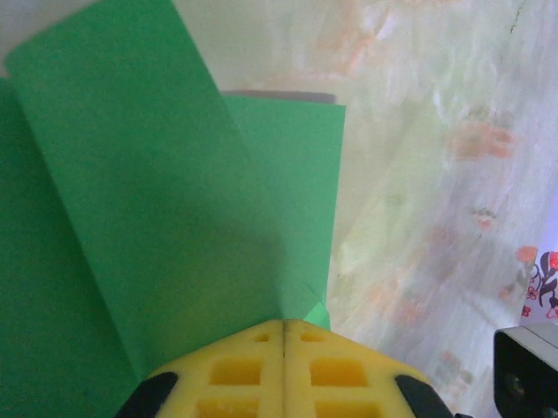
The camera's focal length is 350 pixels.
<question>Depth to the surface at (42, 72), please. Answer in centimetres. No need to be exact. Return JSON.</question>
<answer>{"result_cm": 5}</answer>
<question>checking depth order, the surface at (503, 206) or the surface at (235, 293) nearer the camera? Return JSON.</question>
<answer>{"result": "surface at (235, 293)"}</answer>
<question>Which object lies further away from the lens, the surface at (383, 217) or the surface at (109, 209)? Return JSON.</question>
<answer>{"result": "surface at (383, 217)"}</answer>
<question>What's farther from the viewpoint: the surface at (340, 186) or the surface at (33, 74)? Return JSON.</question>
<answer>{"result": "surface at (340, 186)"}</answer>
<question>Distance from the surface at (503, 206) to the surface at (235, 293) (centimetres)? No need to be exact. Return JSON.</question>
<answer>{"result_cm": 26}</answer>
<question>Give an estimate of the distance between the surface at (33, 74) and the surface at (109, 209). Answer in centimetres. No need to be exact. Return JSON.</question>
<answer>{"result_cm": 2}</answer>
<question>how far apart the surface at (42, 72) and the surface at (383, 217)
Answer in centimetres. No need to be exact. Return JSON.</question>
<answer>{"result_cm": 11}</answer>
